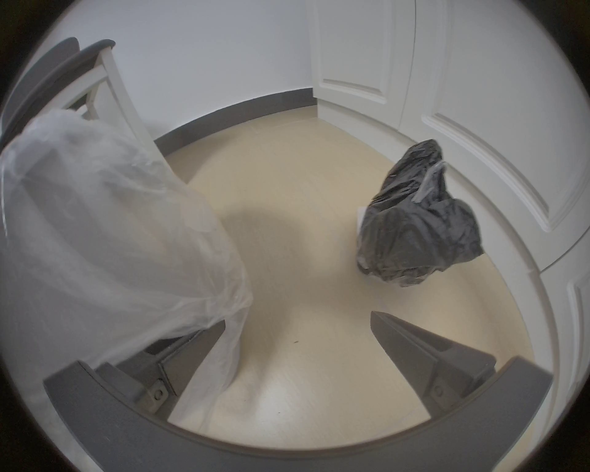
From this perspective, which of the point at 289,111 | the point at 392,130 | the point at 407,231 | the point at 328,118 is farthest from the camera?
the point at 289,111

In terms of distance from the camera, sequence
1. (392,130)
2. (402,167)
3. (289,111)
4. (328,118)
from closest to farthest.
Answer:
(402,167) → (392,130) → (328,118) → (289,111)

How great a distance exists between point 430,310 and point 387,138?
389mm

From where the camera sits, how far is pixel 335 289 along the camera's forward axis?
0.205 meters

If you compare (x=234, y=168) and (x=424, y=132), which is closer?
(x=424, y=132)

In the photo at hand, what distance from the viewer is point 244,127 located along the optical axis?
0.591m

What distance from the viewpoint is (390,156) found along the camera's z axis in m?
0.353

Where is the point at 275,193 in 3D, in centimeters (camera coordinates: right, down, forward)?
(-3.9, -9.0, 32.0)

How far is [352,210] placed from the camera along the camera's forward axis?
0.903 feet

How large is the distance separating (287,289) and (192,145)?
744mm

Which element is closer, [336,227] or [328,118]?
[336,227]

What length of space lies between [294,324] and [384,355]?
120 millimetres

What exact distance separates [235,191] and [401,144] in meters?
0.405

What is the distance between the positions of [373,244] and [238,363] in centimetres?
21.9

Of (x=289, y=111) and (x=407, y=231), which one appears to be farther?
(x=289, y=111)

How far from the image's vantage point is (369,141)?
1.301 feet

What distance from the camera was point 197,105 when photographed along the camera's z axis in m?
0.481

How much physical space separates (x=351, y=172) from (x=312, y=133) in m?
0.253

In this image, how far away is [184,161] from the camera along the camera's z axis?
0.491 m

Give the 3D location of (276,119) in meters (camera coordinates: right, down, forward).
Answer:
(-0.082, -0.509, 0.595)

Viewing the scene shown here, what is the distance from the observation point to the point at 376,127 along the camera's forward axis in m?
0.339

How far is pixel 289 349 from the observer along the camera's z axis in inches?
6.68

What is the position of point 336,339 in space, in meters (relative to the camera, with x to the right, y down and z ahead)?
(0.050, 0.125, 0.170)
